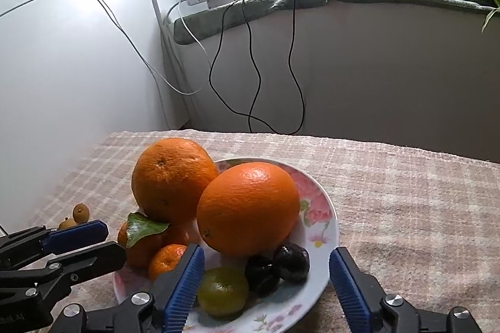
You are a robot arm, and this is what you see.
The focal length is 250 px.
In terms of real-world dimensions, which object is larger, the dark round fruit at (291,260) or the larger orange at (248,209)?
larger orange

Hey, the place where the larger orange at (248,209) is: how would the dark round fruit at (291,260) have to move to get there, in the camera's left/right, up/down and forward/back? Give it in cm.
2.5 to the left; 3.0 up; 0.6 forward

Hey, how would you shift the plate at (273,315) so it ends up where the larger orange at (248,209) is? Use the camera's left/right, up/down and forward/back. Give it in cm.
1.5 to the left; 6.0 up; 1.9 forward

